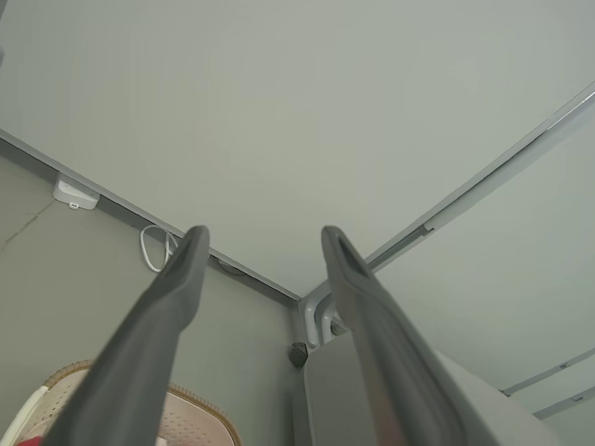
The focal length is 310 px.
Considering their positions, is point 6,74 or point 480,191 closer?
point 6,74

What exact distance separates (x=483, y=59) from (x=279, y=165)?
46.7 cm

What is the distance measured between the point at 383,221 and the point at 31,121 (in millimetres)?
850

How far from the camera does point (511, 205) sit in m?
0.834

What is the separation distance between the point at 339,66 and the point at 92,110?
1.666 ft

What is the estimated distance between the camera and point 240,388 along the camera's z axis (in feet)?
2.262

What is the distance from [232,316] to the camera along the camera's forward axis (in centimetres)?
81.8

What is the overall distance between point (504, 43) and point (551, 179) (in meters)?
0.401

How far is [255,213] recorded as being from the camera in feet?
2.506

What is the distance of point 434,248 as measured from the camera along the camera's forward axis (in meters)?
0.904

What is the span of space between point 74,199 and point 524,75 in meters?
1.032

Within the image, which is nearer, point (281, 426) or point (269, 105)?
point (269, 105)

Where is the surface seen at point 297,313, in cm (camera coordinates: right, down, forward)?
(0.0, 30.7, 104.1)

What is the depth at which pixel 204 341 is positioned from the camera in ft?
2.308

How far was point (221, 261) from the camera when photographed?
937mm

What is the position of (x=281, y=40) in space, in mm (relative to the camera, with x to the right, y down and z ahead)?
(-28, -340, 547)

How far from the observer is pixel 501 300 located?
1.079 meters

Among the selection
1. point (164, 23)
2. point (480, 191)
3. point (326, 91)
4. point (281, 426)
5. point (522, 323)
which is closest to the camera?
point (164, 23)

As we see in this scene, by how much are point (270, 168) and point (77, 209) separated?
18.69 inches

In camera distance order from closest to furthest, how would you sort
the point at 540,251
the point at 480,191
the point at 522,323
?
the point at 480,191 → the point at 540,251 → the point at 522,323

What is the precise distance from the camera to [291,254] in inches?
33.84

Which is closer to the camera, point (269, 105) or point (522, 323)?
point (269, 105)

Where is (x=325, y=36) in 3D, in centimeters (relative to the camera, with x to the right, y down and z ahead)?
(5.3, -34.8, 55.2)
